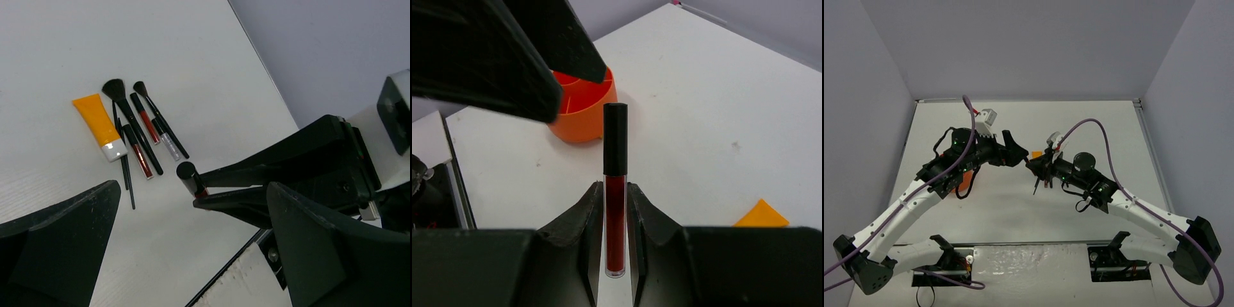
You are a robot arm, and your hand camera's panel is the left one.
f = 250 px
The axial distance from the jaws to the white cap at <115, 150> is 18.3 centimeters.
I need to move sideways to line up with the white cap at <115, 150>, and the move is 13.7 centimeters left.
